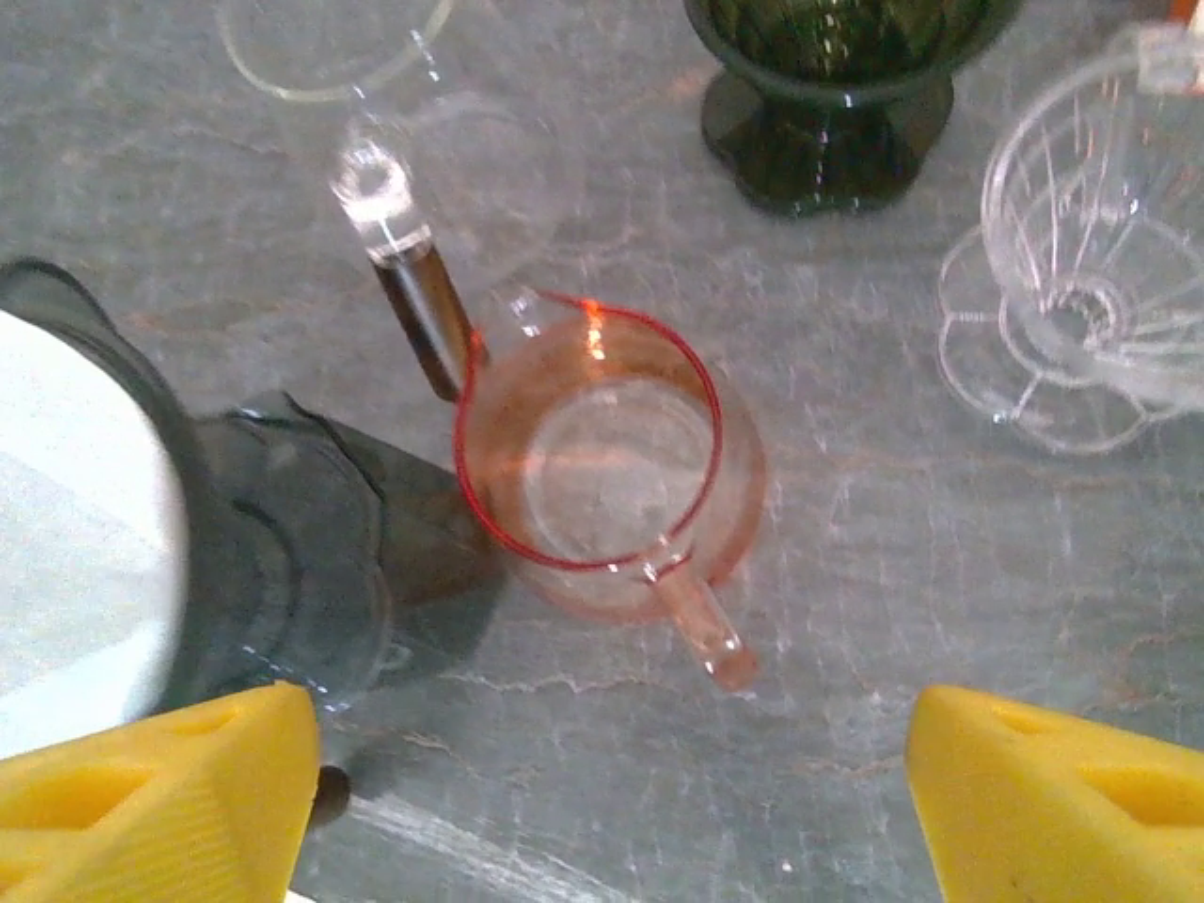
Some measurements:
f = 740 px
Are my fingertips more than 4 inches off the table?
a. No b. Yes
b
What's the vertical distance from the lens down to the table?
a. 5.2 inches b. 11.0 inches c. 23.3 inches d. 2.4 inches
b
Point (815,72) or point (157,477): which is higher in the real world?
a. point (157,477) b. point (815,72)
a
